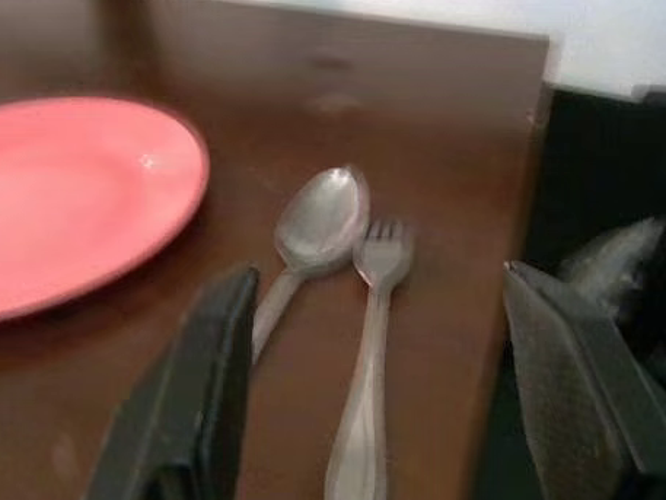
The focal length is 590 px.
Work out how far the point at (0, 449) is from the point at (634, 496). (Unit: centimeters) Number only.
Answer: 20.2
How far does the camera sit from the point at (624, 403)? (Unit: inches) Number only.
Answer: 2.9
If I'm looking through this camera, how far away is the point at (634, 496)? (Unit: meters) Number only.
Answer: 0.069
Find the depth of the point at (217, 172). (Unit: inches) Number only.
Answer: 12.9
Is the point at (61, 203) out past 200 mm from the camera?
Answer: Yes.
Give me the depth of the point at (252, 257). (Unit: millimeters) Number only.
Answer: 273
